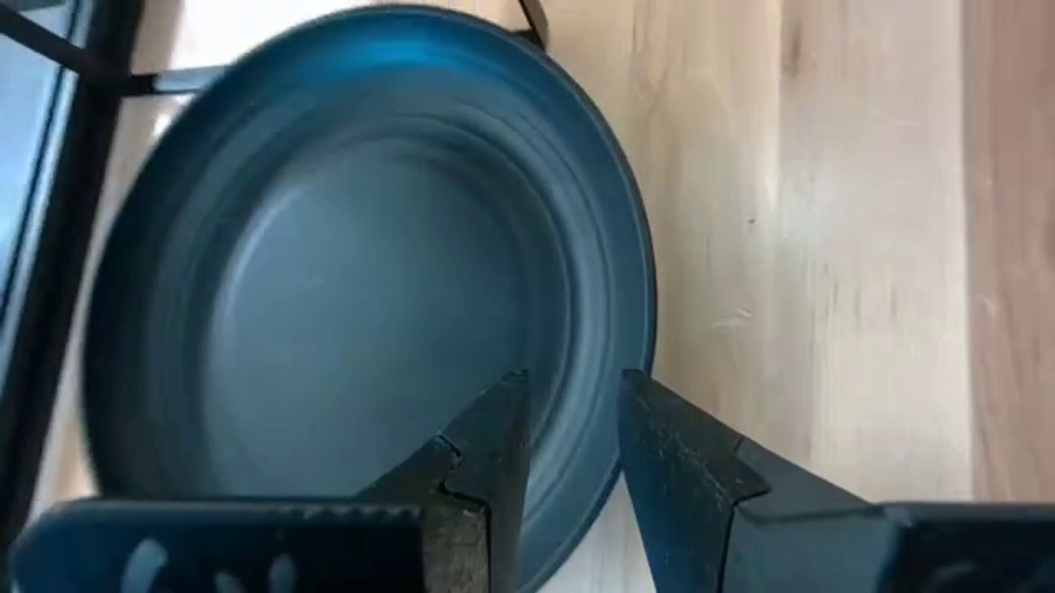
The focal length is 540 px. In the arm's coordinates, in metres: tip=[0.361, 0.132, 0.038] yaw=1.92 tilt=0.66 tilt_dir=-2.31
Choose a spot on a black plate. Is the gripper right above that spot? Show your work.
Black plate: pixel (379, 247)
Spot straight below the gripper: (622, 402)
Gap right in the image ≈ -0.080 m
Gap up in the image ≈ 0.052 m
Image right, in the arm's axes = (cos(yaw), sin(yaw)) = (cos(1.92), sin(1.92)) = (-0.342, 0.940)
Image up, in the arm's axes = (-sin(yaw), cos(yaw)) = (-0.940, -0.342)
Move = gap right × image right + gap up × image up = -0.080 × (-0.342, 0.940) + 0.052 × (-0.940, -0.342) = (-0.022, -0.093) m
Target = tip + move = (0.361, 0.132) + (-0.022, -0.093) = (0.339, 0.039) m
Length of the move = √((-0.022)² + (-0.093)²) = 0.096 m
Lined up (within 0.02 m)? 0.096 ≥ 0.02, so no
